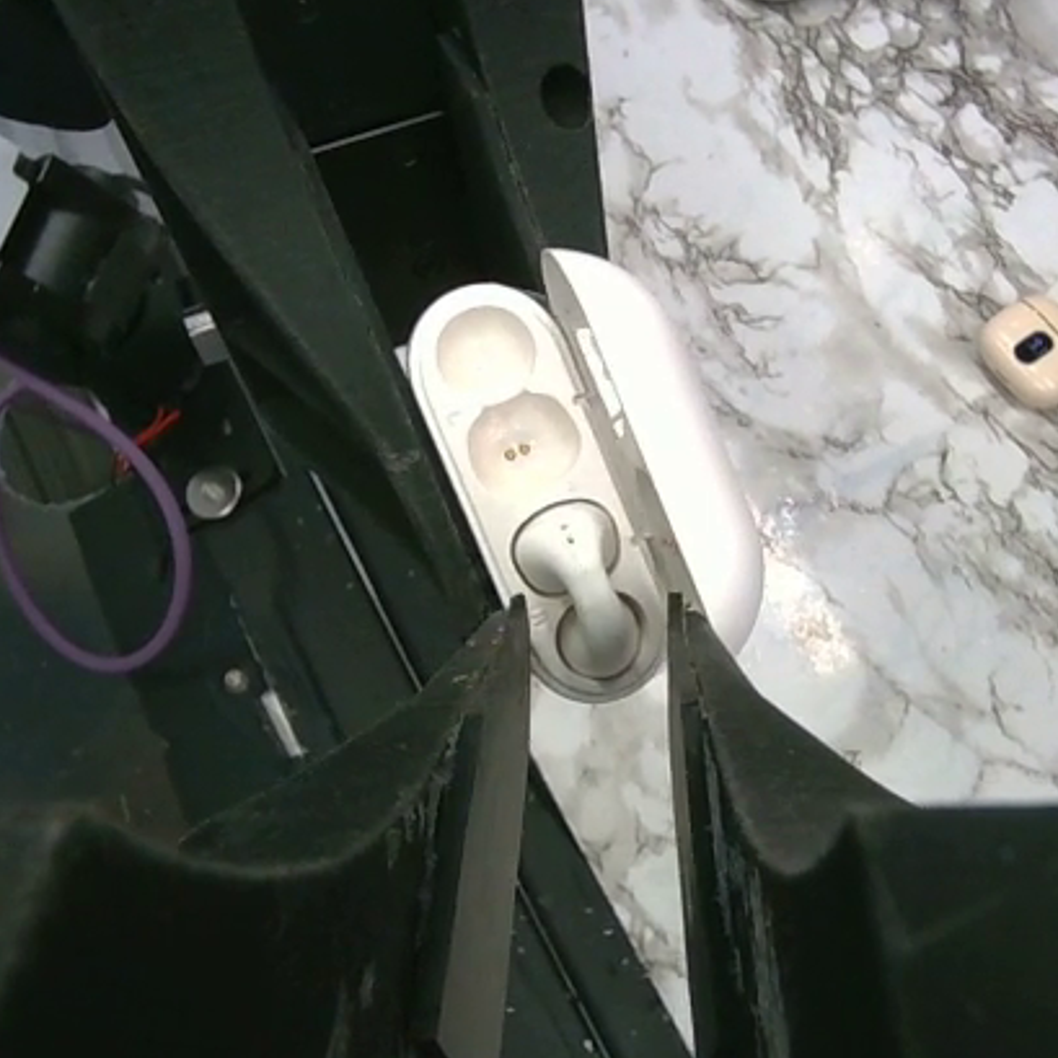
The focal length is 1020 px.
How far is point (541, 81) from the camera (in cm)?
15.3
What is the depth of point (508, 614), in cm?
14.2
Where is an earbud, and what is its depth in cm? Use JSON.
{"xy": [567, 544], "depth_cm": 14.9}
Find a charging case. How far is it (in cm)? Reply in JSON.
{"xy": [549, 412], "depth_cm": 15.3}
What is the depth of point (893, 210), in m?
0.54
